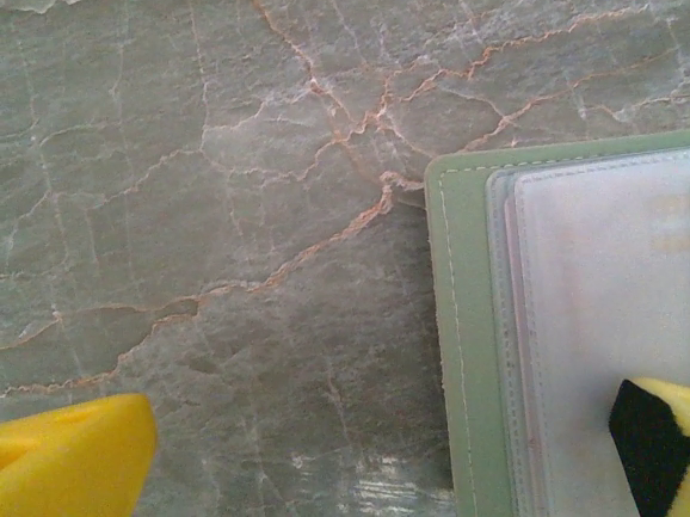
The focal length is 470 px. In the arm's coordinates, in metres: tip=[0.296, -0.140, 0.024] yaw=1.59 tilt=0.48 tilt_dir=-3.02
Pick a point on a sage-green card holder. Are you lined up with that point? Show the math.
Sage-green card holder: pixel (460, 326)
Going straight down, the gripper lands at: (386, 383)
Gap right in the image ≈ 0.017 m
Gap up in the image ≈ 0.014 m
Image right, in the arm's axes = (cos(yaw), sin(yaw)) = (cos(1.59), sin(1.59)) = (-0.019, 1.000)
Image up, in the arm's axes = (-sin(yaw), cos(yaw)) = (-1.000, -0.019)
Move = gap right × image right + gap up × image up = 0.017 × (-0.019, 1.000) + 0.014 × (-1.000, -0.019) = (-0.014, 0.017) m
Goal = tip + move = (0.296, -0.140) + (-0.014, 0.017) = (0.282, -0.123) m
Length of the move = √((-0.014)² + 0.017²) = 0.022 m
Lined up (within 0.02 m)? 0.022 ≥ 0.02, so no
